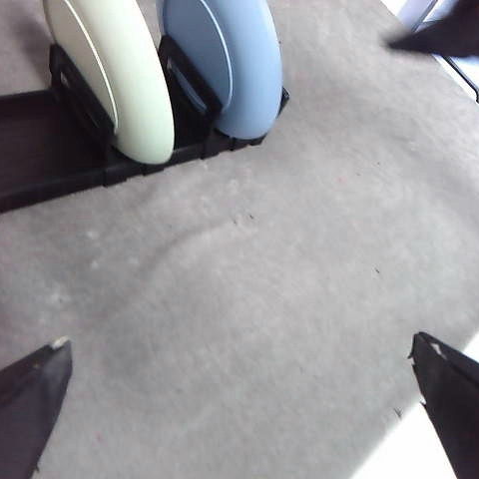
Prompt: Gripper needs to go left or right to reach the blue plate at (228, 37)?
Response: left

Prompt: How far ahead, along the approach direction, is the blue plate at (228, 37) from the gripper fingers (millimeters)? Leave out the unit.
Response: 314

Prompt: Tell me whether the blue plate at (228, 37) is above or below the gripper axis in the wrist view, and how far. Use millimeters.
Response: 97 up

